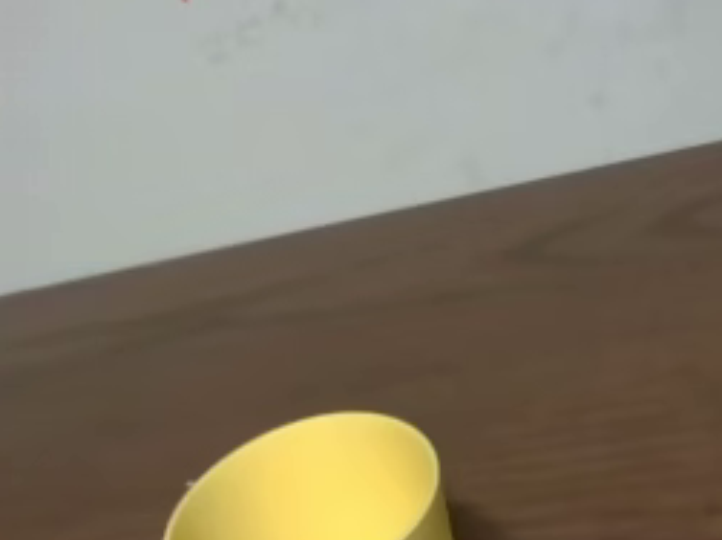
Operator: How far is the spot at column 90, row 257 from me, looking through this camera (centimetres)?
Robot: 67.8 cm
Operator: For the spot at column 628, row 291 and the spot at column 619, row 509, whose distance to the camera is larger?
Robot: The spot at column 628, row 291
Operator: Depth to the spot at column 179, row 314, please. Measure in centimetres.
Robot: 59.0 cm
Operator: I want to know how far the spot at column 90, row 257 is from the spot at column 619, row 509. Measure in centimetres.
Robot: 45.3 cm
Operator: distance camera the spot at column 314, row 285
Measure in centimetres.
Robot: 57.0 cm
